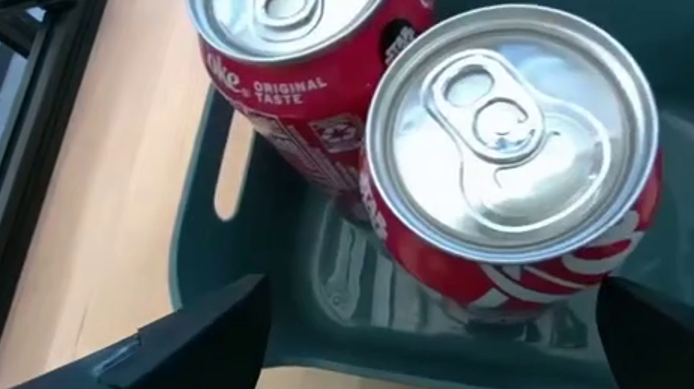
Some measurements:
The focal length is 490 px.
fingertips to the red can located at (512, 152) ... right 0.017 m, up 0.035 m and back 0.004 m
